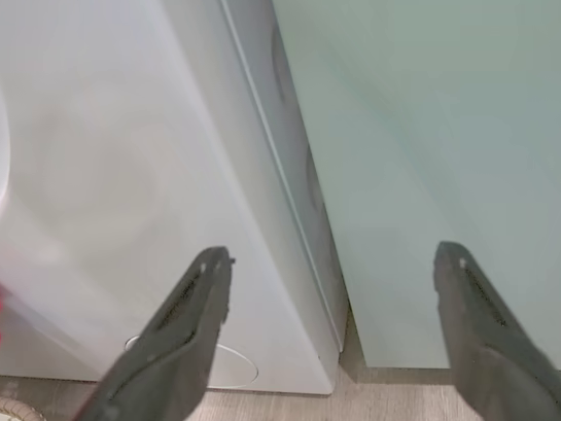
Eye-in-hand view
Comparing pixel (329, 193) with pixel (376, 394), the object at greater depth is pixel (376, 394).
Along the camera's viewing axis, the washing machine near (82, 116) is 9 inches out.
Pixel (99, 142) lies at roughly 10 inches from the camera.
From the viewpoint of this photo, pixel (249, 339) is 15 inches away.
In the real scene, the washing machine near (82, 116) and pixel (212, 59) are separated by 3 inches, point to point.
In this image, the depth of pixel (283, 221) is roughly 12 inches.
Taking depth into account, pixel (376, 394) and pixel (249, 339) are 6 inches apart.
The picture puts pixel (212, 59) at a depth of 8 inches.
